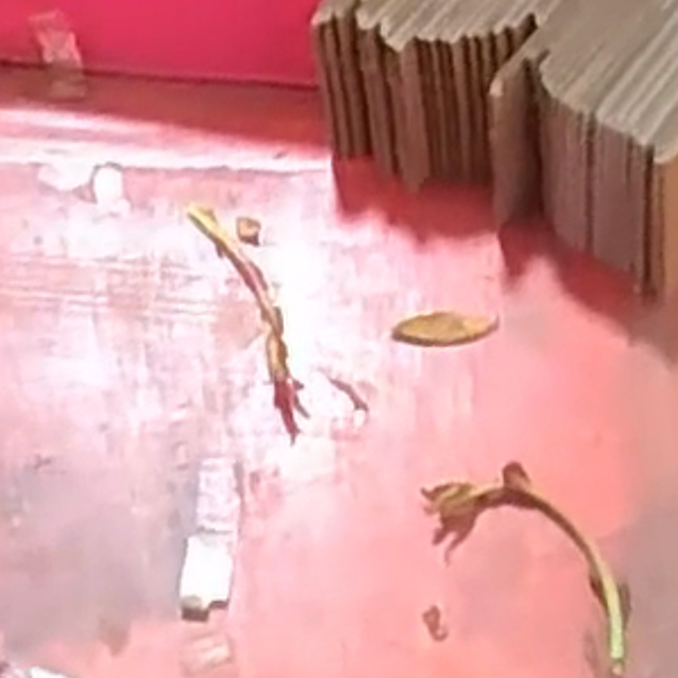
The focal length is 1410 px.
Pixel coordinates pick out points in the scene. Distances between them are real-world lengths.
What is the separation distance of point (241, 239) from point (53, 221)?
0.070m

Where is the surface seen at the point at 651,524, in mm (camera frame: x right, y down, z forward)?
(102, 61, 462)

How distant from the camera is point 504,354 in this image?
1.606 feet

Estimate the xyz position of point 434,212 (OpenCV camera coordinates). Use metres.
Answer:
(0.034, -0.046, 0.512)

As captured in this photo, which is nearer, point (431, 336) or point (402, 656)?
point (402, 656)

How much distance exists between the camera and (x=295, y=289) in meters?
0.500

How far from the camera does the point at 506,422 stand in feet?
1.565

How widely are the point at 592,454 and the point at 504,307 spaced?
6.1cm

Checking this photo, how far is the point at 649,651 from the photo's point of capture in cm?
44.5

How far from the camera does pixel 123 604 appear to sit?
0.452 meters

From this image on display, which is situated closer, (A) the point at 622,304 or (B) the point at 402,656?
(B) the point at 402,656

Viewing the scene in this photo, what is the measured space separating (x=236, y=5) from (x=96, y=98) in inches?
2.72

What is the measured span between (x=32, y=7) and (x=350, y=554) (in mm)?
227

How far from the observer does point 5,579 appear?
1.498ft

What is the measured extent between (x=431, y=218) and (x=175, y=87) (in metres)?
0.110

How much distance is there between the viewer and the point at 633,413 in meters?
0.479

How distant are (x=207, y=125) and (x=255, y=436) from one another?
0.413ft

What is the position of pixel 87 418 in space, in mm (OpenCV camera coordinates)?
(-86, 27, 480)

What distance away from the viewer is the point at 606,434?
0.476 metres

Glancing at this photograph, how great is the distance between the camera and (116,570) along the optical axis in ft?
1.499

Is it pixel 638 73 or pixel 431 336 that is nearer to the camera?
pixel 638 73
